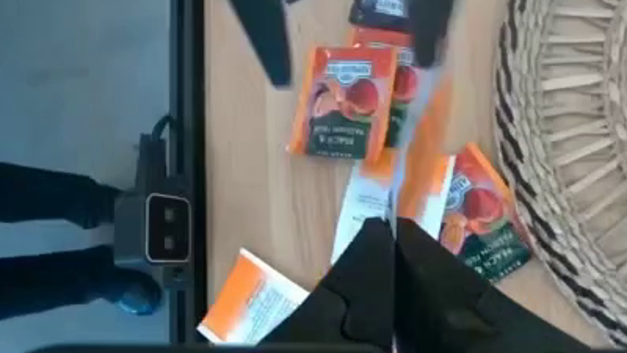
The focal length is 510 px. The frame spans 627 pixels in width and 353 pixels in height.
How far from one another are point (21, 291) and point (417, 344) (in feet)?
3.60

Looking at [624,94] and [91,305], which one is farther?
[91,305]

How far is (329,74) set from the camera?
0.34 meters

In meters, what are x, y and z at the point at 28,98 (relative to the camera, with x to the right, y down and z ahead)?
(-0.821, -0.227, 1.505)

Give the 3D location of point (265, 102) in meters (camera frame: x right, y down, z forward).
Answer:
(-0.033, -0.052, 0.358)

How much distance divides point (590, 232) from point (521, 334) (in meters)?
0.25

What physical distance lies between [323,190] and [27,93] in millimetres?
1463

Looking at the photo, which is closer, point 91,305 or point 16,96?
point 91,305

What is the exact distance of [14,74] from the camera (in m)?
1.53

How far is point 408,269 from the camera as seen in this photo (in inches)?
3.25

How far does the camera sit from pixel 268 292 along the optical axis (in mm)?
332

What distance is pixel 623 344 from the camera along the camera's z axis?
0.26m

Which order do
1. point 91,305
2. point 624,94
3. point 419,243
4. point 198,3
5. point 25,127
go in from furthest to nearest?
point 25,127
point 91,305
point 198,3
point 624,94
point 419,243

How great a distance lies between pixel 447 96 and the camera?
316 millimetres

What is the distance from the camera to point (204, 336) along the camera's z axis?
13.72 inches

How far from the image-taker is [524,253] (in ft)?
0.95

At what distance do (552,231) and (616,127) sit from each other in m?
0.07

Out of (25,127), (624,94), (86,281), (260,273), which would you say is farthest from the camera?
(25,127)

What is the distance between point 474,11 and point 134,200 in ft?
0.80

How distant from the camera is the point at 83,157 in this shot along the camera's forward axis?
55.68 inches

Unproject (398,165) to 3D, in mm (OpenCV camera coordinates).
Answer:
(53, -7, 313)

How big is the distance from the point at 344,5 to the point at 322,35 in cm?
2.5
